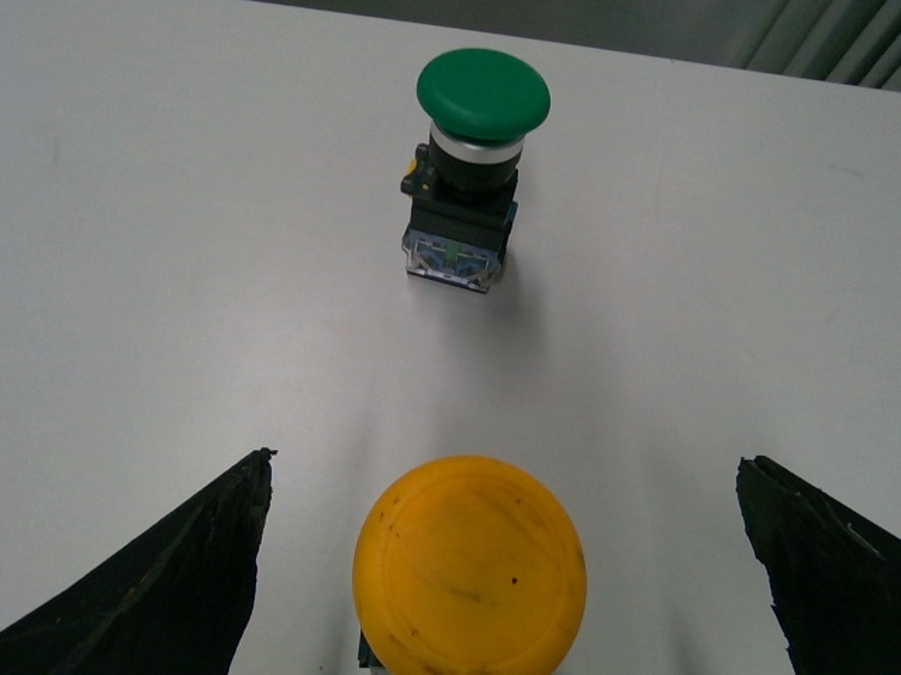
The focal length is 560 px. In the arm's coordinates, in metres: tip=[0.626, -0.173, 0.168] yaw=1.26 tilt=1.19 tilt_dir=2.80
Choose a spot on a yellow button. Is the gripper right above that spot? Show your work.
Yellow button: at (468, 567)
Going straight down, the gripper lands at: (495, 470)
Error right in the image ≈ -0.006 m
Error up in the image ≈ -0.020 m
Image right, in the arm's axes = (cos(yaw), sin(yaw)) = (cos(1.26), sin(1.26)) = (0.306, 0.952)
Image up, in the arm's axes = (-sin(yaw), cos(yaw)) = (-0.952, 0.306)
Move = error right × image right + error up × image up = -0.006 × (0.306, 0.952) + (-0.020) × (-0.952, 0.306) = (0.017, -0.012) m
Target = tip + move = (0.626, -0.173) + (0.017, -0.012) = (0.643, -0.185) m
Distance to move = √(0.017² + (-0.012)²) = 0.021 m
Lined up (within 0.02 m)? 0.021 ≥ 0.02, so no
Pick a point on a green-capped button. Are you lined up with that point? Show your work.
Green-capped button: at (479, 127)
Going straight down, the gripper lands at: (495, 470)
Error right in the image ≈ -0.003 m
Error up in the image ≈ 0.095 m
Image right, in the arm's axes = (cos(yaw), sin(yaw)) = (cos(1.26), sin(1.26)) = (0.306, 0.952)
Image up, in the arm's axes = (-sin(yaw), cos(yaw)) = (-0.952, 0.306)
Move = error right × image right + error up × image up = -0.003 × (0.306, 0.952) + 0.095 × (-0.952, 0.306) = (-0.091, 0.026) m
Target = tip + move = (0.626, -0.173) + (-0.091, 0.026) = (0.535, -0.147) m
Distance to move = √((-0.091)² + 0.026²) = 0.095 m
Lined up (within 0.02 m)? 0.095 ≥ 0.02, so no
